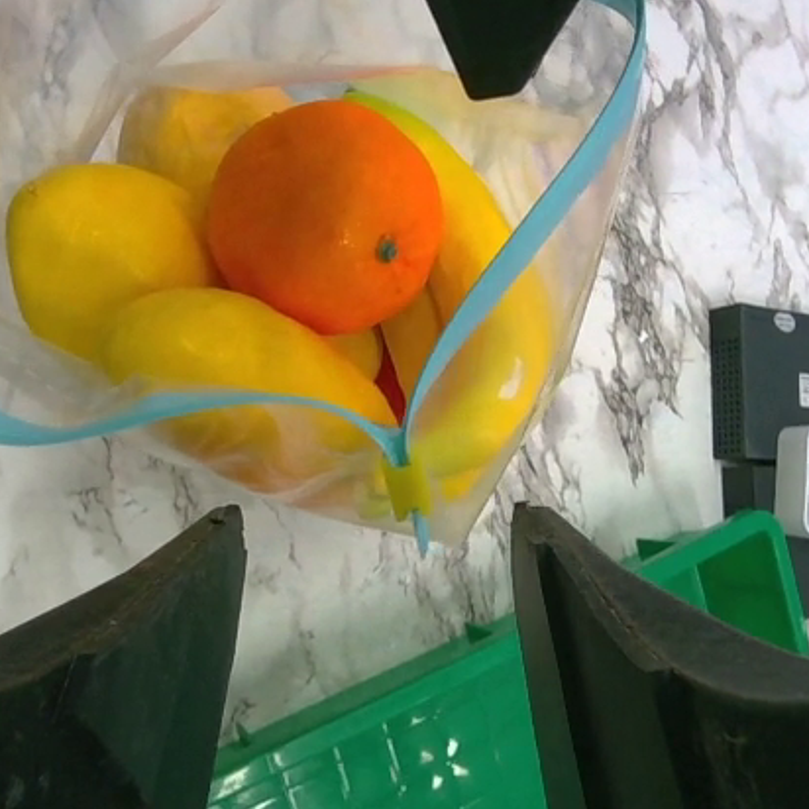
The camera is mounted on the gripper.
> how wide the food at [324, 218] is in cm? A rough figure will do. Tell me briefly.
About 7 cm.
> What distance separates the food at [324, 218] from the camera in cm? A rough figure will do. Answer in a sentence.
It's roughly 22 cm from the lens.
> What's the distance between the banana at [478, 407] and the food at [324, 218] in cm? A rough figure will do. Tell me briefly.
Around 7 cm.
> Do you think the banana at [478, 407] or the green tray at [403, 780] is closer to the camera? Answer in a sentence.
The banana sits closer.
